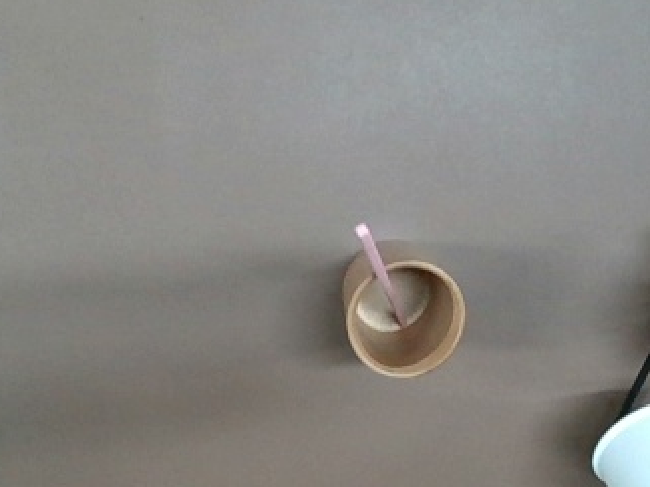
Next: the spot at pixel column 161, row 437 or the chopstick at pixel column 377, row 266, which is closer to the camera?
The chopstick at pixel column 377, row 266

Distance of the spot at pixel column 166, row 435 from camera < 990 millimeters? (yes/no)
Yes

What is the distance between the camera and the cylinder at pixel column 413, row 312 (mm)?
Approx. 621 millimeters

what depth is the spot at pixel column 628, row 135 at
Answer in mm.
Approx. 627 millimeters

